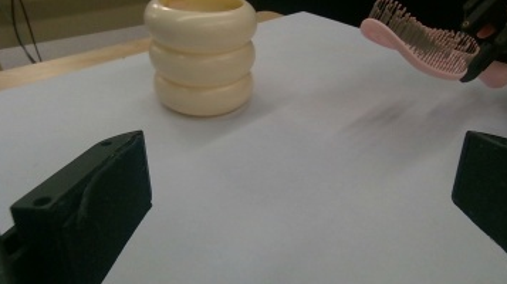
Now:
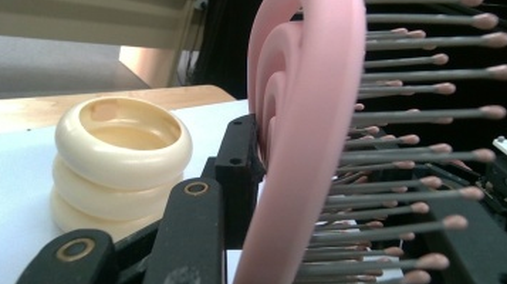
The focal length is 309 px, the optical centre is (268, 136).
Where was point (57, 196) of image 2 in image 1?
[159, 80]
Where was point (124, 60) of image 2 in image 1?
hidden
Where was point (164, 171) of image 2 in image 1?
[235, 33]
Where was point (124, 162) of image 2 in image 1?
[202, 25]
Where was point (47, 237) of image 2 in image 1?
[162, 115]
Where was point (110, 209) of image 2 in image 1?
[201, 74]
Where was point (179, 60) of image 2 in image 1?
hidden
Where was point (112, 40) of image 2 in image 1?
hidden
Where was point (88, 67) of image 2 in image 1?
hidden
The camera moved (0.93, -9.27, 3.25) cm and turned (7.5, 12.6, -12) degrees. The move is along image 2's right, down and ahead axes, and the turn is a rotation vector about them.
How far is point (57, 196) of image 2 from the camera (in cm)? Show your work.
In image 1: (159, 80)
Lens distortion: small
Corrected for the turn = (159, 80) rotated by (-7.5, -12.6, 12) degrees = (90, 87)
Shift in y = 87 - 196 = -109 px
Pixels from centre = 87 - 136 = -49 px
Depth = (focal length × move down - pixels from centre × move ahead) / shift = (309 × (-9.27) - (-49) × 3.25) / (-109) = (-2864.43 - (-159.25)) / (-109) = -2705.18 / (-109) = 24.8 cm
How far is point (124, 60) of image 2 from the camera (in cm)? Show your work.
In image 1: hidden, so can't triangulate
Depth by eye ≈ 213.5 cm
